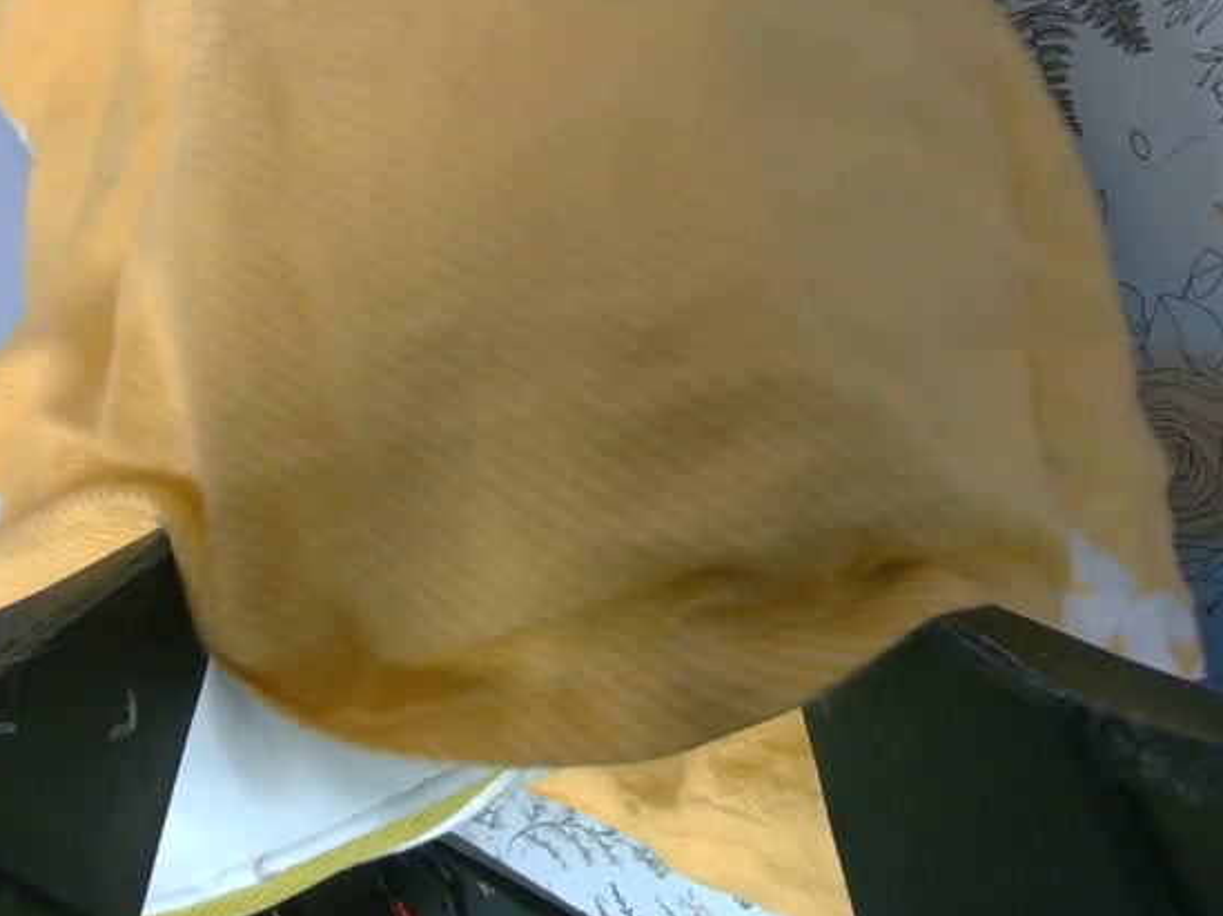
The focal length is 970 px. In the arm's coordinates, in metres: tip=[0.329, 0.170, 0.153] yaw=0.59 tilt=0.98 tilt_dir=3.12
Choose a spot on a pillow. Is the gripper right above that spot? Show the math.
Pillow: at (275, 794)
Where the gripper would land: (498, 532)
Error right in the picture: about -0.005 m
Error up in the picture: about -0.032 m
Picture right, in the arm's axes = (cos(yaw), sin(yaw)) = (cos(0.59), sin(0.59)) = (0.831, 0.556)
Picture up, in the arm's axes = (-sin(yaw), cos(yaw)) = (-0.556, 0.831)
Move = error right * picture right + error up * picture up = -0.005 * (0.831, 0.556) + (-0.032) * (-0.556, 0.831) = (0.014, -0.029) m
New position = tip + move = (0.329, 0.170) + (0.014, -0.029) = (0.343, 0.141) m
Distance to move = sqrt(0.014^2 + (-0.029)^2) = 0.032 m
Lined up (within 0.02 m)? 0.032 >= 0.02, so no
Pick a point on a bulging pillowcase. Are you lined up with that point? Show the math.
Bulging pillowcase: at (553, 293)
Where the gripper would land: (498, 532)
Error right in the picture: about 0.016 m
Error up in the picture: about 0.041 m
Picture right, in the arm's axes = (cos(yaw), sin(yaw)) = (cos(0.59), sin(0.59)) = (0.831, 0.556)
Picture up, in the arm's axes = (-sin(yaw), cos(yaw)) = (-0.556, 0.831)
Move = error right * picture right + error up * picture up = 0.016 * (0.831, 0.556) + 0.041 * (-0.556, 0.831) = (-0.010, 0.043) m
New position = tip + move = (0.329, 0.170) + (-0.010, 0.043) = (0.319, 0.213) m
Distance to move = sqrt((-0.010)^2 + 0.043^2) = 0.044 m
Lined up (within 0.02 m)? 0.044 >= 0.02, so no
